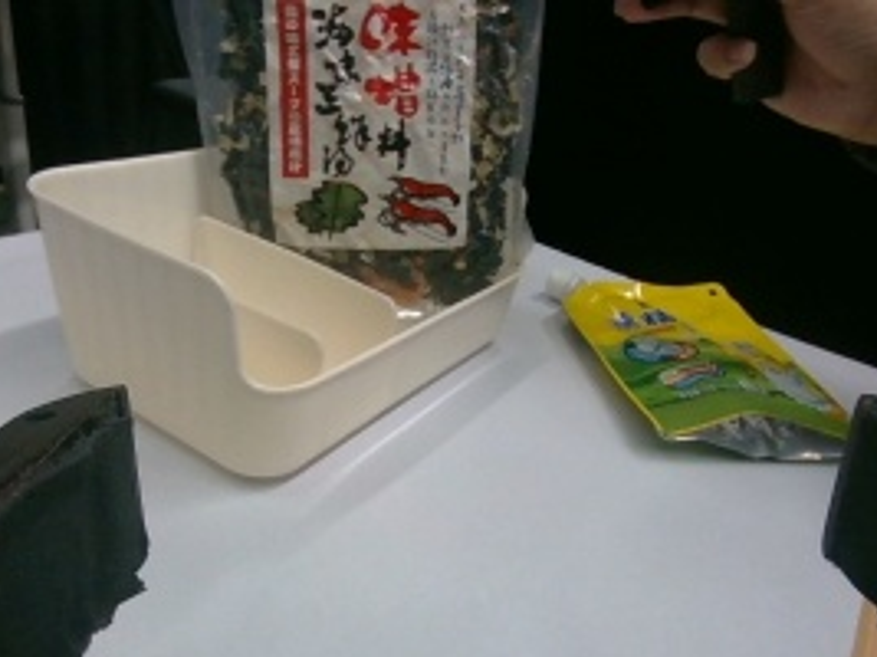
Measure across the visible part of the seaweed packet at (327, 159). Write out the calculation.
Physical span ≈ 15.5 cm
Endpoints: (215, 159), (523, 159)
Apparent span = 523 - 215 = 308 px
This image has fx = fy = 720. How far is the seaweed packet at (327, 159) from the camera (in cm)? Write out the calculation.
Distance = focal length × physical span / apparent span = 720 × 15.5 / 308 = 36.2 cm
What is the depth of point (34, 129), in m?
1.743
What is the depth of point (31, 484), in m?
0.065
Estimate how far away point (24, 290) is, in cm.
39.5
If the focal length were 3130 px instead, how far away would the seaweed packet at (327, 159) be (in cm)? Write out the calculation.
Distance = focal length × physical span / apparent span = 3130 × 15.5 / 308 = 157.5 cm
